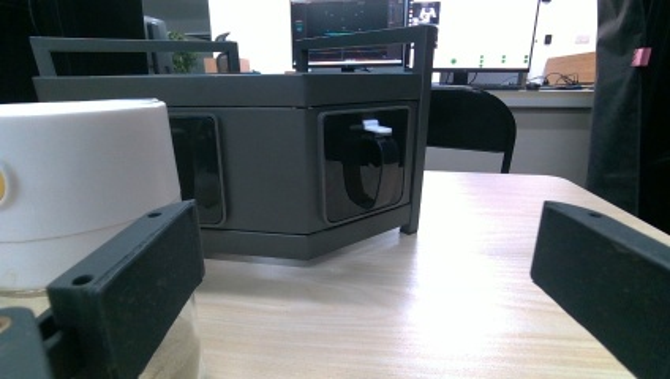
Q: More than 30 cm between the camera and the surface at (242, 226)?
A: no
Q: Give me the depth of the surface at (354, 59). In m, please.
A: 1.95 m
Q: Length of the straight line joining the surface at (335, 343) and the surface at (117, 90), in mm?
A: 175 mm
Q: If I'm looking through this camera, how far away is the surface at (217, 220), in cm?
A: 20 cm
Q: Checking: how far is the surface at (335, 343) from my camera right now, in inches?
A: 6 in
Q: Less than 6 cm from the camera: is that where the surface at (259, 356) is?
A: no
